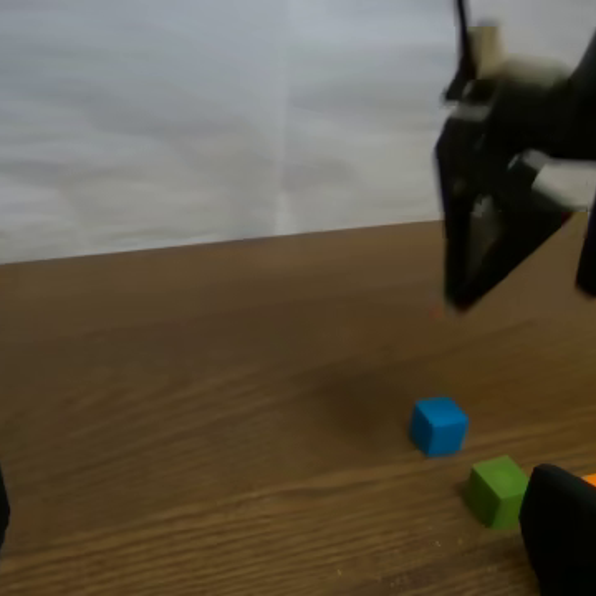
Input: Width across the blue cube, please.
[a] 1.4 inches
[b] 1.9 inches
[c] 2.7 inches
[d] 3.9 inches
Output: a
